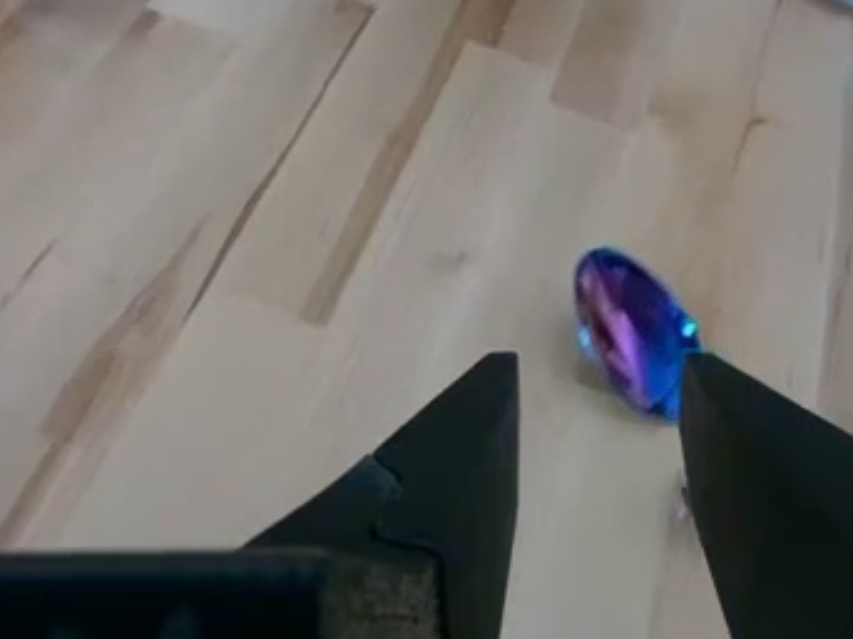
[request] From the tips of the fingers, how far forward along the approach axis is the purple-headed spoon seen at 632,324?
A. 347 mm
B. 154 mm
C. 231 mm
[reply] B
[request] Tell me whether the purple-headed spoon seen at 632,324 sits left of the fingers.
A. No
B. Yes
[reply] A
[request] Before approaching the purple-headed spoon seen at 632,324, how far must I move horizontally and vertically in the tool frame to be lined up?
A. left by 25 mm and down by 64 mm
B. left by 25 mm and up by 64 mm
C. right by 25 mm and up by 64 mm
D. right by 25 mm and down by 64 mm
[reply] D
